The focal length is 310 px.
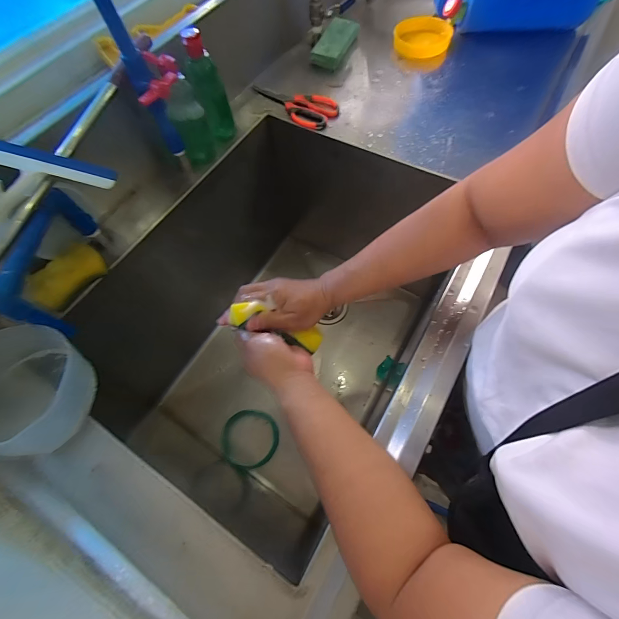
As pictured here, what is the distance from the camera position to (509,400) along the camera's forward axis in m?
0.266

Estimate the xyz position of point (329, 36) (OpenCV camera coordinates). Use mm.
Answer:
(43, -603, 692)

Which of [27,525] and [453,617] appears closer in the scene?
[453,617]

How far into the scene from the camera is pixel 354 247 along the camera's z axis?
32.52 inches

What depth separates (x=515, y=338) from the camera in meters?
0.242

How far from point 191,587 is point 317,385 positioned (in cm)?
23.1

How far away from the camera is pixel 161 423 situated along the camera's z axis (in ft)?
2.368

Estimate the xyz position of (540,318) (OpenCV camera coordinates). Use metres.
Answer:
(0.161, 0.006, 0.219)

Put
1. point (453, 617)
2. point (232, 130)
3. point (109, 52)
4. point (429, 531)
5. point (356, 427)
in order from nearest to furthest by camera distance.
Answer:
point (453, 617) → point (429, 531) → point (356, 427) → point (109, 52) → point (232, 130)

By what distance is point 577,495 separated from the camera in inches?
6.19

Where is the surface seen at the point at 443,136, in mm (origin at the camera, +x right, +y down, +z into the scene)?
(248, -320, 580)

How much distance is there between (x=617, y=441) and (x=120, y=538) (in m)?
0.435

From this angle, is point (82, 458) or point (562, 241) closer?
point (562, 241)

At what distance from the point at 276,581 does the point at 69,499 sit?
9.80 inches

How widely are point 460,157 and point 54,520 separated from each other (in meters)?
0.766

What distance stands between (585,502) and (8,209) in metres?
0.576

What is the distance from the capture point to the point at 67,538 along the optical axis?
0.333 metres

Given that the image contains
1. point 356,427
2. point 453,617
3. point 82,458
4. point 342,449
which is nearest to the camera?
point 453,617

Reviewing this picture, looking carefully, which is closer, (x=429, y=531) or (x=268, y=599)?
(x=429, y=531)

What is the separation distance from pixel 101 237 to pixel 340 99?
0.522 m

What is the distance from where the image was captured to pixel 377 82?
2.187ft

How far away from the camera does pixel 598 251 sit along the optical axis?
0.614 ft

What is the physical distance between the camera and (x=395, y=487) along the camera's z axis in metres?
0.276
